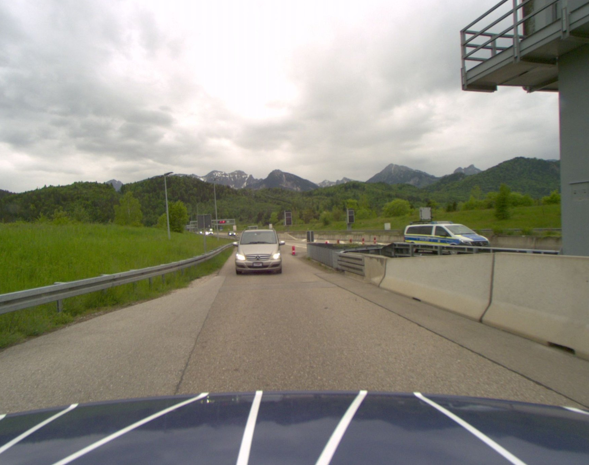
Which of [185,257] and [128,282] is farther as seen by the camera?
[185,257]

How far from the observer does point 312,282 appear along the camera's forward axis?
1083 centimetres

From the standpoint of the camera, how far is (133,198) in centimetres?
5734

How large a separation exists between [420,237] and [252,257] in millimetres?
12709

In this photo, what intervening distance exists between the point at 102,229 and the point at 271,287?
2380 centimetres

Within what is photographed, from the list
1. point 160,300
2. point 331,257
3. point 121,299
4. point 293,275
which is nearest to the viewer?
point 121,299

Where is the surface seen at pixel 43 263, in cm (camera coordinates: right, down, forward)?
(-764, 93, 850)

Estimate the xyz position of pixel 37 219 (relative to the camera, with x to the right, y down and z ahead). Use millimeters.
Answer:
(-28235, -1438, 30761)

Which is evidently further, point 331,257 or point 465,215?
point 465,215

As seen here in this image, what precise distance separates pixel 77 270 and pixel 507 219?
5517 cm

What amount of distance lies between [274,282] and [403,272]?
4.62 meters

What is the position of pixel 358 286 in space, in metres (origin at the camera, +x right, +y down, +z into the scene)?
(1.94, 1.70, 10.09)

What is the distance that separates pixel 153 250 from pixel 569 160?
53.0 feet

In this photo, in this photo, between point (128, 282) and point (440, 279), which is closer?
point (440, 279)

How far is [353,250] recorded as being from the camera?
1411 centimetres

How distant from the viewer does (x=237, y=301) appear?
7.78m

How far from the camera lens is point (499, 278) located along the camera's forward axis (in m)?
5.20

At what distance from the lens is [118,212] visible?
2228 inches

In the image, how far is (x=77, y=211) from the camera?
33.5m

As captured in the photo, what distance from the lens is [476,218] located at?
183 ft

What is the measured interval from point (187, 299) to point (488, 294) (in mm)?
6629

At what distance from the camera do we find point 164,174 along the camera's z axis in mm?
25323

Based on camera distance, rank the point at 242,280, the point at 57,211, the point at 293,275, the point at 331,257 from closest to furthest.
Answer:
1. the point at 242,280
2. the point at 293,275
3. the point at 331,257
4. the point at 57,211
